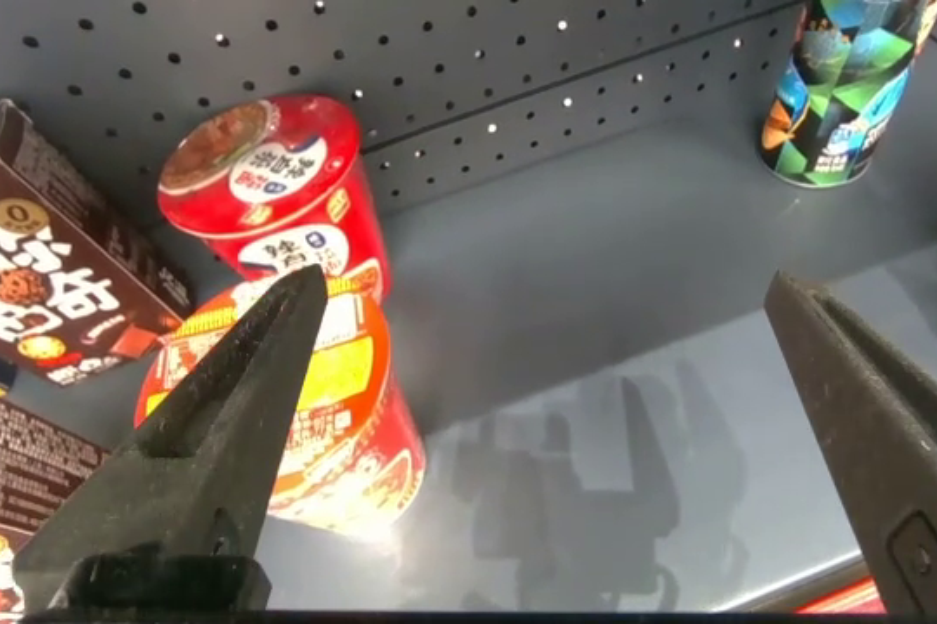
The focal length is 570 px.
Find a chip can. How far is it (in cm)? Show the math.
Pixel: (264, 189)
Opposite edges: (163, 167), (372, 202)
Size in pixels = √((372 − 163)² + (202 − 167)²) = 212 px
True size ≈ 10.2 cm
Depth = focal length × true size ÷ size in pixels = 570 × 10.2 ÷ 212 = 27.4 cm
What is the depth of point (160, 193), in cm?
26.8
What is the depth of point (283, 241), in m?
0.266
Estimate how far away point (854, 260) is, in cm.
31.9
